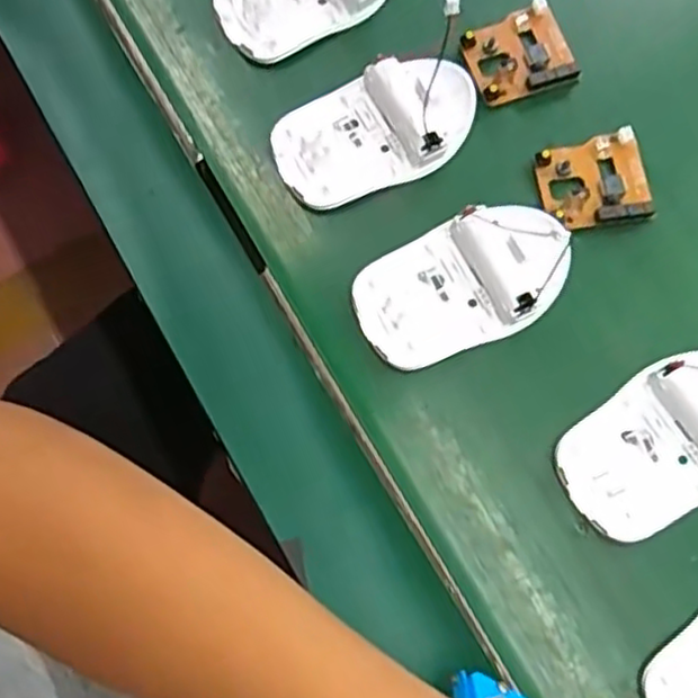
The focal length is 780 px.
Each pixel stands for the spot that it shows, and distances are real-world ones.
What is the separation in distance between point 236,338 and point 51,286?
38.97 inches

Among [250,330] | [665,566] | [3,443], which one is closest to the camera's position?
[3,443]

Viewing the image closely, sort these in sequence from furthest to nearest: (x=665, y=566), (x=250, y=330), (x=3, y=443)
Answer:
(x=250, y=330), (x=665, y=566), (x=3, y=443)

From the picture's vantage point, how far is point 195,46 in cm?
39.3

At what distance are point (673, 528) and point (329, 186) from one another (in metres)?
0.213

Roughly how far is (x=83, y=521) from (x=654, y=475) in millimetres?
233

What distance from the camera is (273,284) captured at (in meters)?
0.362

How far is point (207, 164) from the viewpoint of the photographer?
376mm

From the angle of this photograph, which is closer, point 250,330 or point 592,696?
point 592,696

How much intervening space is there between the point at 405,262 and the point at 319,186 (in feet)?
0.179

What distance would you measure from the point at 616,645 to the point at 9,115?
59.78 inches

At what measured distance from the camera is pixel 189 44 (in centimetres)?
39.3

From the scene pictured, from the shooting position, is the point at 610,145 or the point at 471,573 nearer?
the point at 471,573

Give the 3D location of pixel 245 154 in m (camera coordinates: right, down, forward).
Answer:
(-0.050, -0.093, 0.372)

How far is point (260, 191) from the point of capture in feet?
1.221

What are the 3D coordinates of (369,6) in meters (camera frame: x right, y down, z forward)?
(0.010, -0.171, 0.394)

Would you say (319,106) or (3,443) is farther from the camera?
(319,106)

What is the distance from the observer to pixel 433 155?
14.48 inches

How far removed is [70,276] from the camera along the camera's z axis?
1247mm

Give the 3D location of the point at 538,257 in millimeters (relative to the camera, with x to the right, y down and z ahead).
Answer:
(82, -40, 345)

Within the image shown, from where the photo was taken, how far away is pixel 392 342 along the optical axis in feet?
1.141

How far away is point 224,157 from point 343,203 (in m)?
0.062

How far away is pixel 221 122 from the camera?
1.239ft
